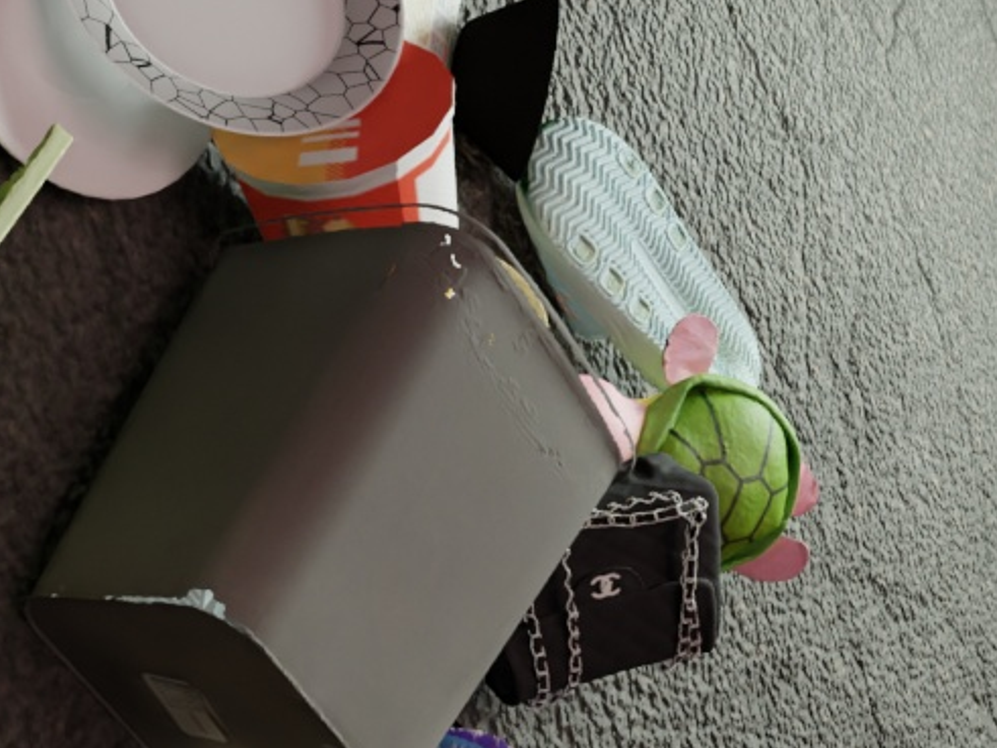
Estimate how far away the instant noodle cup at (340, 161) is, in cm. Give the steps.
Opposite edges: (212, 140), (454, 140)
Physical size ~ 12.7 cm
Size in the image = 454 - 212 = 242 px
Focal length ~ 1860 px
Distance from the camera = focal length * physical size / size in the image = 1860 * 12.7 / 242 = 97.6 cm
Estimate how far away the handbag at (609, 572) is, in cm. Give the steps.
Opposite edges: (669, 459), (509, 705)
Physical size ~ 16.7 cm
Size in the image = sqrt((669 - 509)**2 + (705 - 459)**2) = 293 px
Distance from the camera = focal length * physical size / size in the image = 1860 * 16.7 / 293 = 106.0 cm
